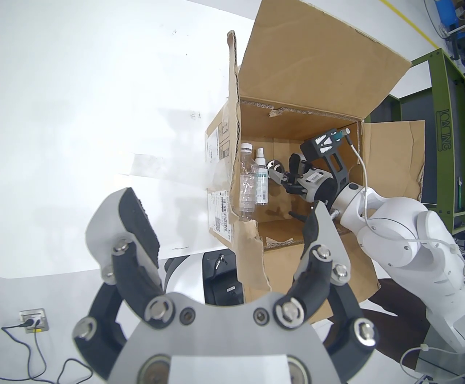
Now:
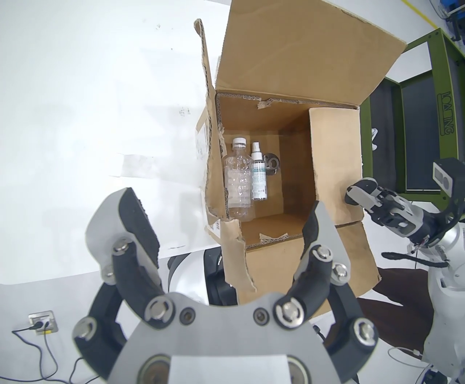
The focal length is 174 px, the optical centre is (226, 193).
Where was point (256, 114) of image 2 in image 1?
[267, 121]
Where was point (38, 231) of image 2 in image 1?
[43, 225]
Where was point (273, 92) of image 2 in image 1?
[285, 102]
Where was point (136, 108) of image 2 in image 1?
[149, 109]
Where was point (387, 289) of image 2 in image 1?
[383, 300]
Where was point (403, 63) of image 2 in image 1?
[405, 80]
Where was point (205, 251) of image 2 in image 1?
[204, 254]
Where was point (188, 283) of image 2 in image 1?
[185, 285]
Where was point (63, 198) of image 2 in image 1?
[71, 193]
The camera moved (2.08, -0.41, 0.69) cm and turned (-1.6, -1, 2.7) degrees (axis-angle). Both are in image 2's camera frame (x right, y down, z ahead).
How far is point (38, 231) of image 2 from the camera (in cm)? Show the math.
Match in image 1: (43, 225)
Lens distortion: too large to triangulate
Estimated depth ≈ 29.6 cm
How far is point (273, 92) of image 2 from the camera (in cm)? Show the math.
Match in image 1: (285, 102)
Lens distortion: small
Without the rotation = (285, 102) rotated by (1.6, 1, -2.7) degrees = (285, 92)
Disparity in x = 285 − 273 = 12 px
Pixels from centre = 285 − 226 = 59 px
Depth = (focal length × move right − pixels from centre × move ahead) / disparity = (174 × 2.08 − 59 × 0.69) / 12 = (361.92 − 40.71) / 12 = 321.21 / 12 = 26.8 cm
